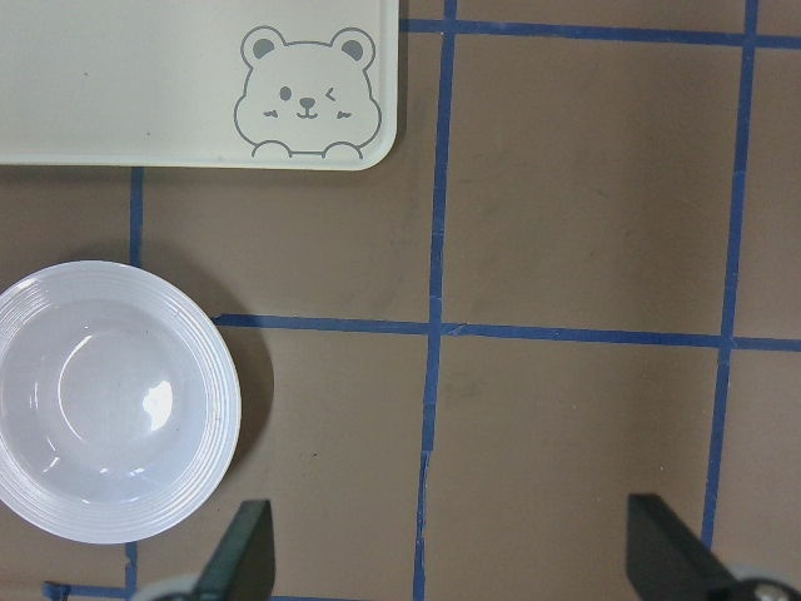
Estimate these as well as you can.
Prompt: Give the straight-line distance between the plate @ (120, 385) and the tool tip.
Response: 40.1 centimeters

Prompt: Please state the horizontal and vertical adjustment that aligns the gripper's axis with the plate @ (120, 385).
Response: left by 24.6 centimeters / down by 4.1 centimeters

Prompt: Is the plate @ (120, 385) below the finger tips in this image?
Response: no

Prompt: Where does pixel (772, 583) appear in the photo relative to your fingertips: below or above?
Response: below

